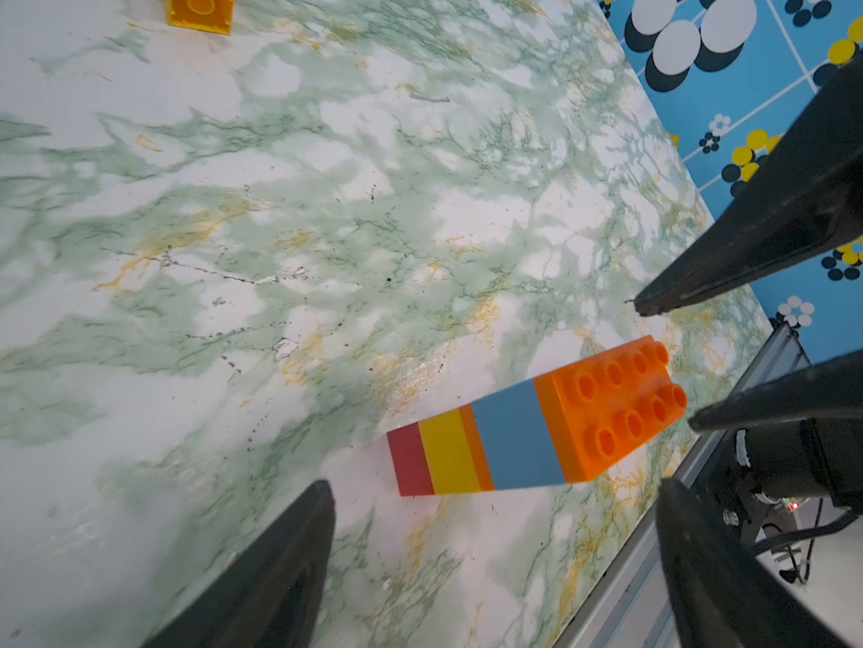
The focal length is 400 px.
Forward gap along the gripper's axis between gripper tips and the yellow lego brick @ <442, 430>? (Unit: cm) That'd be 6.9 centimeters.
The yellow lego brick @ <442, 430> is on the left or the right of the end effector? Pretty sure it's left.
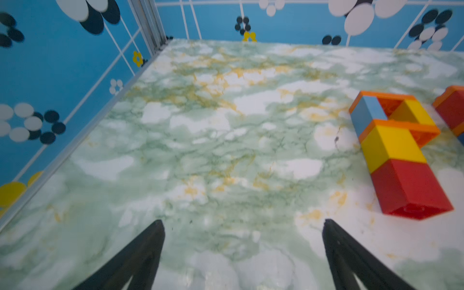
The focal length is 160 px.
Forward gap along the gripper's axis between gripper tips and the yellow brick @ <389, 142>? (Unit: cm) That'd be 7.9 centimeters.
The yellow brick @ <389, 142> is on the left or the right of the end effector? Pretty sure it's right.
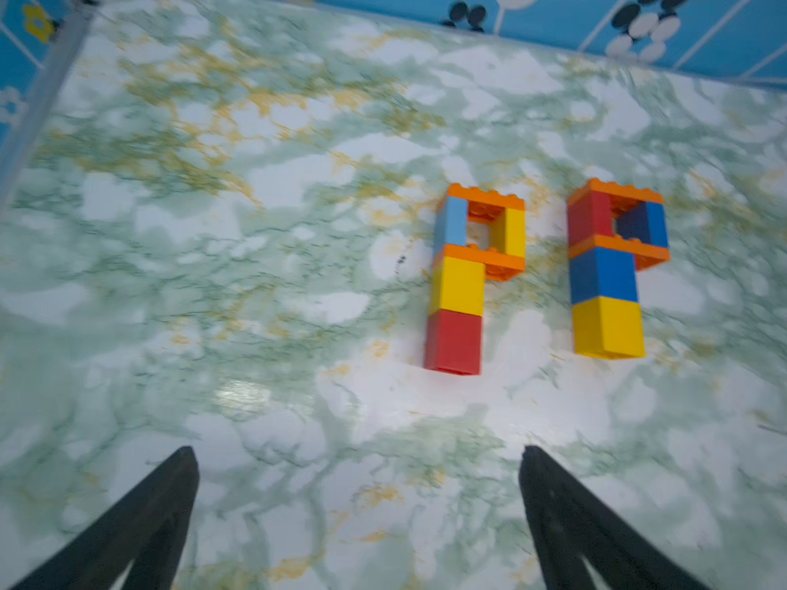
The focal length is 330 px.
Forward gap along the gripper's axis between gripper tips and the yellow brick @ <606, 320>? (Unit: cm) That'd be 14.2 centimeters.
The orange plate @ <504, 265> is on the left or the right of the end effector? Pretty sure it's right.
